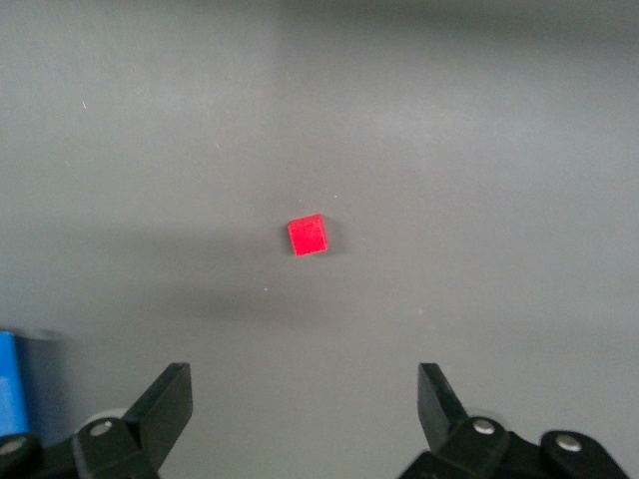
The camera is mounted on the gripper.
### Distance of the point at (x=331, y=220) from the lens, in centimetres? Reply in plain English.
Around 44.9 centimetres.

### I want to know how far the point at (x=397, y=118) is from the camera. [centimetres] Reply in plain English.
Maybe 42.2 centimetres.

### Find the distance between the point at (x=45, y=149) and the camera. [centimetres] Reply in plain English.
Its depth is about 44.5 centimetres.

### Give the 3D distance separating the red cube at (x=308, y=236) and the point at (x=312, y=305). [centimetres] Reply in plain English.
About 9.3 centimetres apart.

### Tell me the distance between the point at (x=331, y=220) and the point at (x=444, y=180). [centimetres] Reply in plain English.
Best guess: 13.5 centimetres.

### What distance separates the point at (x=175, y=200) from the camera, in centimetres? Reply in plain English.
The depth is 45.0 centimetres.

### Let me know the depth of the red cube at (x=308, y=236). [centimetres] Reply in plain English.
The depth is 43.3 centimetres.

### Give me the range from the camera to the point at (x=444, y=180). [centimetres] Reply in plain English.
Estimated at 43.4 centimetres.

